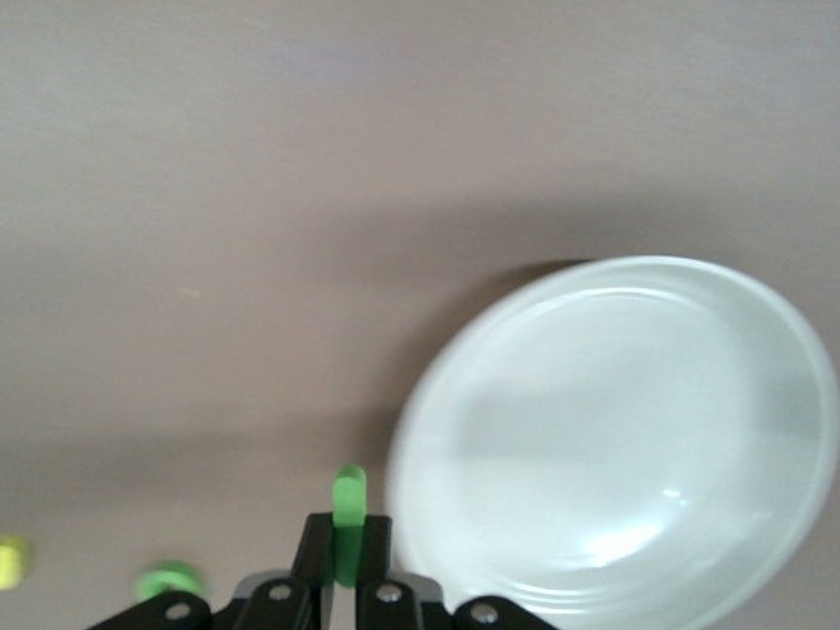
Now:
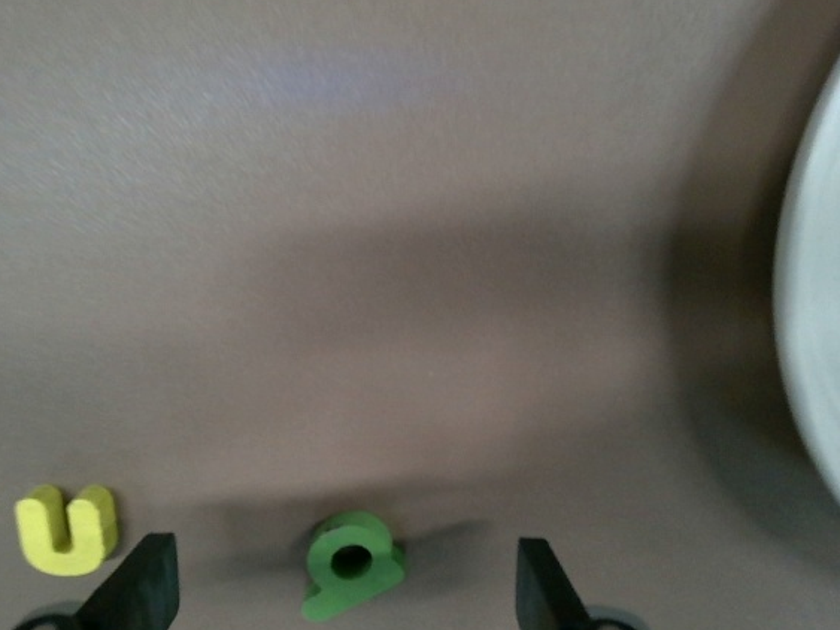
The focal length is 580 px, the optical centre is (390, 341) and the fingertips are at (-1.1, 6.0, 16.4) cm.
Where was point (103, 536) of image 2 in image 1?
[16, 564]
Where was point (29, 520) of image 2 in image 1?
out of view
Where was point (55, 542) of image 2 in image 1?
out of view
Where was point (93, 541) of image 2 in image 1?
[6, 567]
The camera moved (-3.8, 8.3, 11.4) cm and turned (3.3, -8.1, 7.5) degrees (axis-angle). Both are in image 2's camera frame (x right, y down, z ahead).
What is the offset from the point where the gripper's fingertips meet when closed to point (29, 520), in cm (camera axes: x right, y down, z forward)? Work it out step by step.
In image 1: out of view, so can't triangulate
Depth by eye ≈ 15.7 cm
Right of the camera = (x − centre x) × depth ÷ focal length = (29 − 390) × 15.7 ÷ 580 = -9.8 cm
Down from the camera = (y − centre y) × depth ÷ focal length = (520 − 341) × 15.7 ÷ 580 = 4.8 cm
From the fingertips = (right, down, depth) − fingertips = (-9.8, 4.8, 15.7) − (-1.1, 6.0, 16.4) = (-8.7, -1.2, -0.7) cm
Between the fingers? no
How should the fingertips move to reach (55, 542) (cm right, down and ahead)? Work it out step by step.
In image 1: out of view, so can't triangulate
Depth by eye ≈ 15.9 cm
Right of the camera = (x − centre x) × depth ÷ focal length = (55 − 390) × 15.9 ÷ 580 = -9.2 cm
Down from the camera = (y − centre y) × depth ÷ focal length = (542 − 341) × 15.9 ÷ 580 = 5.5 cm
From the fingertips = (right, down, depth) − fingertips = (-9.2, 5.5, 15.9) − (-1.1, 6.0, 16.4) = (-8.1, -0.5, -0.5) cm
Between the fingers? no
